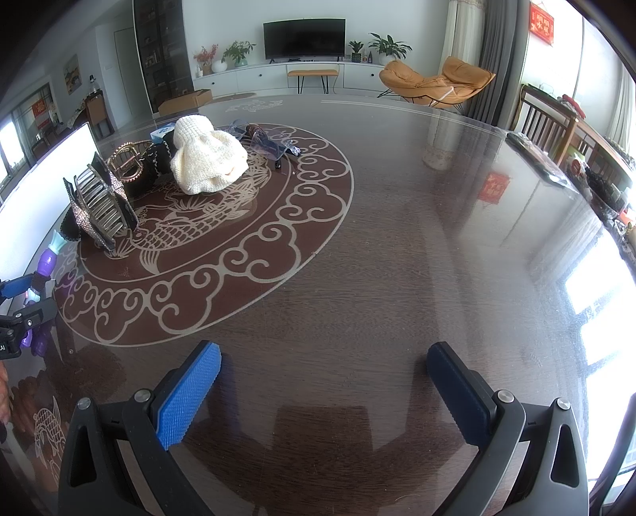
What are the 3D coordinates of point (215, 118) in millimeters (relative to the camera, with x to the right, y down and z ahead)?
(-186, -271, 339)

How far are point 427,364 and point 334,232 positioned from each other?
3.92 inches

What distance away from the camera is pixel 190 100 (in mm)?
1919

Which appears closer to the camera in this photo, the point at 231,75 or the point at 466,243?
the point at 466,243

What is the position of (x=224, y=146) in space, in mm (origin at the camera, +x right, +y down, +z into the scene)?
(-78, -101, 167)

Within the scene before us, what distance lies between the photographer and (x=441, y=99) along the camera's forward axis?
1.221 meters

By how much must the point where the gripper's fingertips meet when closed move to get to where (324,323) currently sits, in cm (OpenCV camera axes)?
(0.1, -1.0, -0.7)

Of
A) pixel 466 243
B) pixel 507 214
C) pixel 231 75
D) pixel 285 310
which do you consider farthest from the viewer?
pixel 231 75

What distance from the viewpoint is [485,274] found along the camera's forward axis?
140 mm

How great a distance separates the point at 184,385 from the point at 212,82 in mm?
3275

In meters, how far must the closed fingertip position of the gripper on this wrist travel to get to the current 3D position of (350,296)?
0.028

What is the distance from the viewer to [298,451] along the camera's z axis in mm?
85

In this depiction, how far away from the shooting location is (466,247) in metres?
0.154

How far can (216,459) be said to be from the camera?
8.0cm

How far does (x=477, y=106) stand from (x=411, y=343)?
8.739 feet

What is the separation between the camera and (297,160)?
220 mm

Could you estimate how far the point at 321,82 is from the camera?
2005 millimetres

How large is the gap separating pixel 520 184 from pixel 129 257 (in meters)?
0.427

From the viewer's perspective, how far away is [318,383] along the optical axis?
0.104m

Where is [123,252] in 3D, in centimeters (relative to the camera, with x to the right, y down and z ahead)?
(-16.4, -1.6, 15.4)

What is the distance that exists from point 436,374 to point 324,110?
38.6 centimetres

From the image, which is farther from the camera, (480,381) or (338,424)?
(338,424)

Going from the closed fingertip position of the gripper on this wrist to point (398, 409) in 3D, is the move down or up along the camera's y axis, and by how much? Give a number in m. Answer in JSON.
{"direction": "down", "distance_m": 0.027}

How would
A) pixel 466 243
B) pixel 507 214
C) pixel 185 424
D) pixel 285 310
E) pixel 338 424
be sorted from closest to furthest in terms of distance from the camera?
pixel 185 424
pixel 338 424
pixel 285 310
pixel 466 243
pixel 507 214

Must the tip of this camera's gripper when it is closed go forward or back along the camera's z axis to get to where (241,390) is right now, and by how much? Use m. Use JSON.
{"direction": "back", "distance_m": 0.028}

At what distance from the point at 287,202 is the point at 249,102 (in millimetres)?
371

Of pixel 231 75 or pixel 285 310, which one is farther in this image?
pixel 231 75
